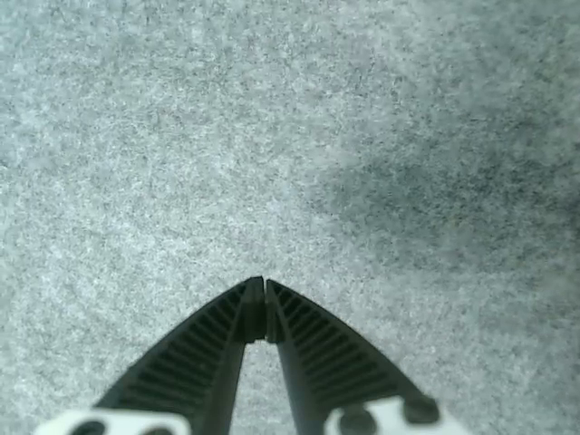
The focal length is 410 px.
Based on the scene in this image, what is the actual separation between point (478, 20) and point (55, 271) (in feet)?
0.73

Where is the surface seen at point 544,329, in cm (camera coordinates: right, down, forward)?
(11.0, 4.8, 17.7)

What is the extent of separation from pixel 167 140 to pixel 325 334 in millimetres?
126

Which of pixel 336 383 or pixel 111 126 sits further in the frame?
pixel 111 126

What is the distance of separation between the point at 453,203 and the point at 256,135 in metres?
0.09

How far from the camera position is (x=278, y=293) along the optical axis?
0.12 meters

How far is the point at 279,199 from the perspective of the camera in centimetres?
18.4

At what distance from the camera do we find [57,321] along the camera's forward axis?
0.685 ft

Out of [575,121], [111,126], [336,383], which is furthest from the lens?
[111,126]

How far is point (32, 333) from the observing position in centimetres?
21.2

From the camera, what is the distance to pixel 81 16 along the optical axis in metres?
0.18

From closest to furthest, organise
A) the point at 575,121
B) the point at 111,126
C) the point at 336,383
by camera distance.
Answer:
the point at 336,383, the point at 575,121, the point at 111,126

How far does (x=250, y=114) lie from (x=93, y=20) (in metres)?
0.08

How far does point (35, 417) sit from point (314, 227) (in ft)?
0.60

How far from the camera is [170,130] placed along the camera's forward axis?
0.19 metres

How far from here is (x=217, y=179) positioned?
7.32 inches

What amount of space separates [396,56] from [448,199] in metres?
0.06

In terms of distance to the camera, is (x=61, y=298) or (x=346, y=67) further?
(x=61, y=298)

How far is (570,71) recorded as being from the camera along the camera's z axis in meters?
0.16

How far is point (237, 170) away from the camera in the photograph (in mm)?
184

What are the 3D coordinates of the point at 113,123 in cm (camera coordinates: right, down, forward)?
(-8.0, -4.4, 18.9)

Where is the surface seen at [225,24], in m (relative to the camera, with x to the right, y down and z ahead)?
(-0.027, -0.083, 0.175)
